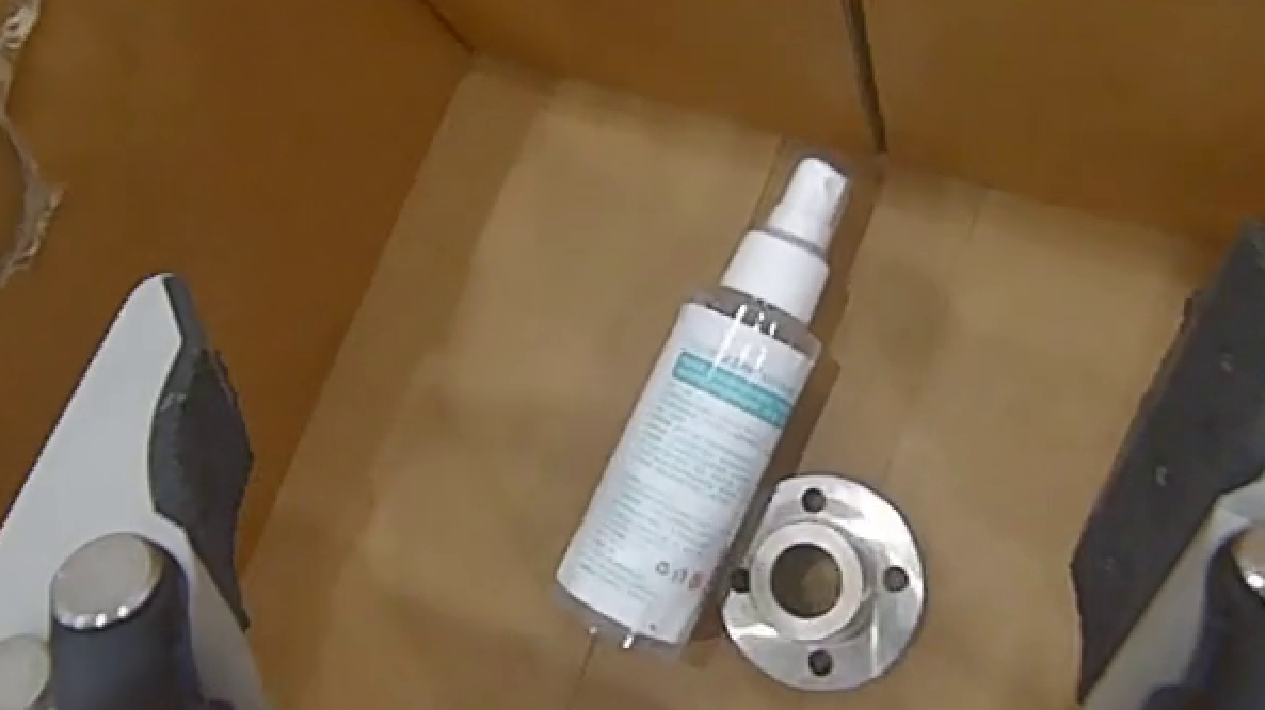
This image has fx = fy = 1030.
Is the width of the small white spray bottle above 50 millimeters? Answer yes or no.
No
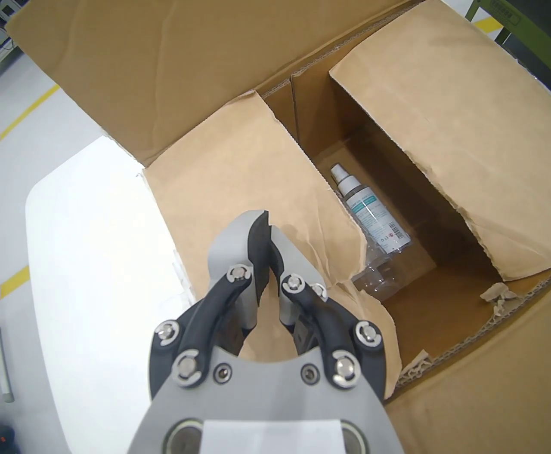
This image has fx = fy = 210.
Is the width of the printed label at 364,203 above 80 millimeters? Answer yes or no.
No
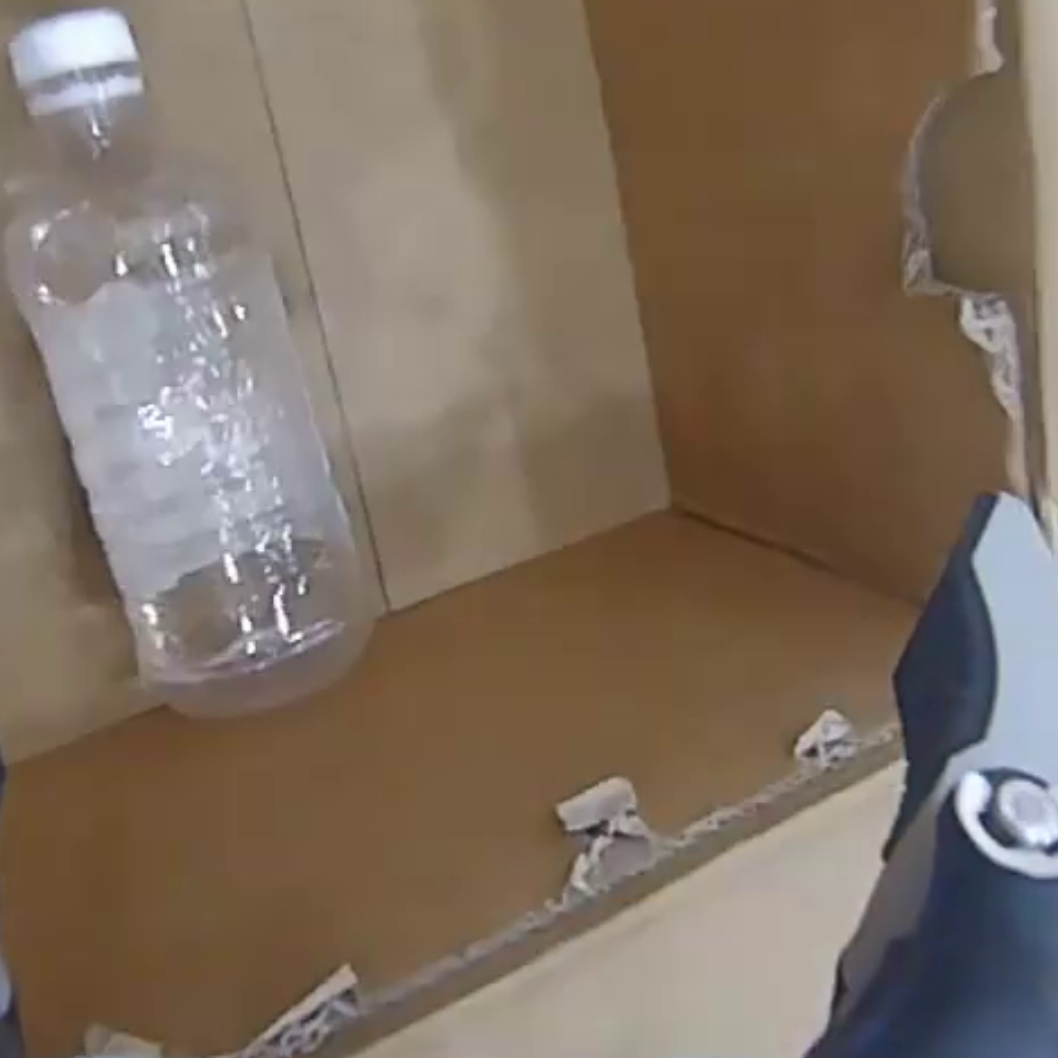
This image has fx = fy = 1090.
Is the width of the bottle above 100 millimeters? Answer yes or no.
No
